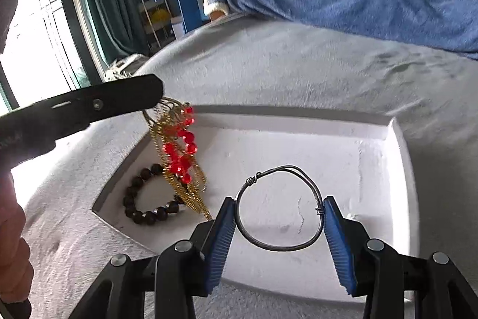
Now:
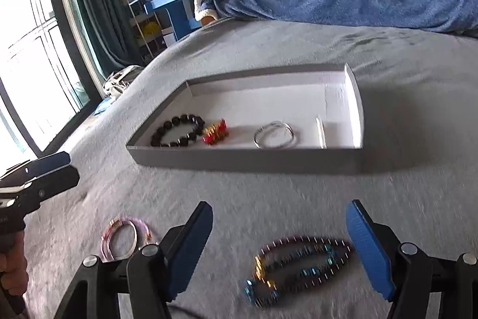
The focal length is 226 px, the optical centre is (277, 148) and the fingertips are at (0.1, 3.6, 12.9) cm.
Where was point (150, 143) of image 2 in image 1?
[123, 201]
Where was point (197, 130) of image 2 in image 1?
[179, 195]
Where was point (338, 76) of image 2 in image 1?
[377, 130]
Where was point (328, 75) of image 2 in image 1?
[364, 127]
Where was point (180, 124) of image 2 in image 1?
[162, 175]
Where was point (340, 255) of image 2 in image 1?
out of view
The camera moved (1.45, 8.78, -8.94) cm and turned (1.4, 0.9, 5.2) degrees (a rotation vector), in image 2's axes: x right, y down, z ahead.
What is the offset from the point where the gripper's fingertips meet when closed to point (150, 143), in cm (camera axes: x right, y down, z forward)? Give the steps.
Match in image 1: (123, 201)
Lens distortion: too large to triangulate
Depth ≈ 30.1 cm
Right of the camera ≈ -18.9 cm
Down from the camera ≈ -0.8 cm
From the fingertips = (right, down, depth) - fingertips = (-18.9, -0.8, 30.1) - (0.1, 3.6, 12.9) = (-19.0, -4.4, 17.2) cm
Between the fingers? no
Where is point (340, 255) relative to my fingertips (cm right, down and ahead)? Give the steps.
Match in image 1: out of view, so can't triangulate
Depth ≈ 15.6 cm
Right of the camera ≈ 4.9 cm
Down from the camera ≈ 8.2 cm
From the fingertips = (right, down, depth) - fingertips = (4.9, 8.2, 15.6) - (0.1, 3.6, 12.9) = (4.8, 4.6, 2.7) cm
Between the fingers? no
